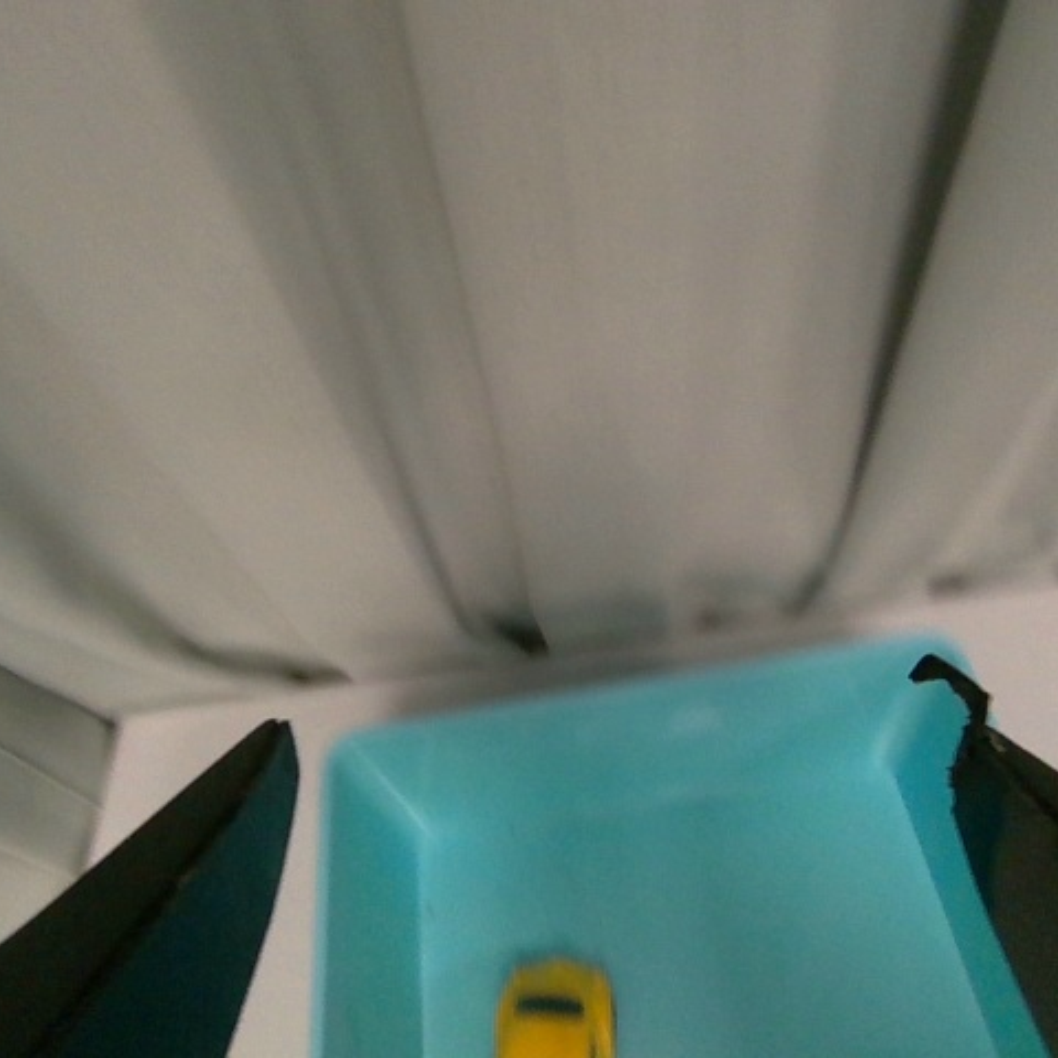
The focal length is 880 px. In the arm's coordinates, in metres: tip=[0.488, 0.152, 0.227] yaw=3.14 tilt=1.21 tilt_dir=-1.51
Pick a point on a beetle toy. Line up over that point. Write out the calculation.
Beetle toy: at (556, 1017)
Going straight down, the gripper lands: below the image
Error right in the image ≈ -0.041 m
Error up in the image ≈ 0.021 m
Image right, in the arm's axes = (cos(yaw), sin(yaw)) = (cos(3.14), sin(3.14)) = (-1.000, 0.002)
Image up, in the arm's axes = (-sin(yaw), cos(yaw)) = (-0.002, -1.000)
Move = error right * image right + error up * image up = -0.041 * (-1.000, 0.002) + 0.021 * (-0.002, -1.000) = (0.041, -0.021) m
Target = tip + move = (0.488, 0.152) + (0.041, -0.021) = (0.529, 0.131) m
Length of the move = sqrt(0.041^2 + (-0.021)^2) = 0.046 m
Lined up before moving (within 0.02 m)? 0.046 >= 0.02, so no
